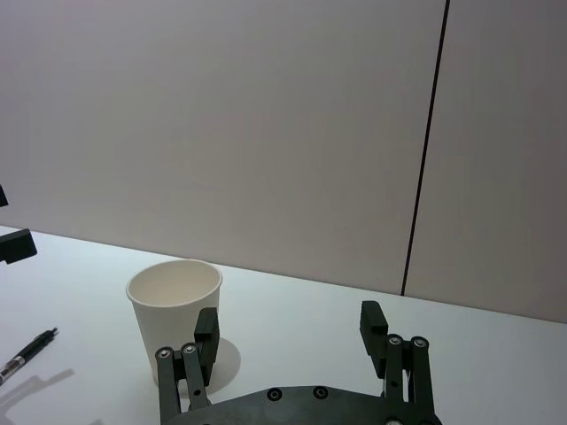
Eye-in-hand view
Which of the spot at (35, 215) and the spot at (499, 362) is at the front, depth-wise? the spot at (499, 362)
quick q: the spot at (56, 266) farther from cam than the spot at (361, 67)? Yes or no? yes
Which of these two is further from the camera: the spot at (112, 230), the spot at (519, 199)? the spot at (112, 230)
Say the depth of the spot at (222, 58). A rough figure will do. 47 cm
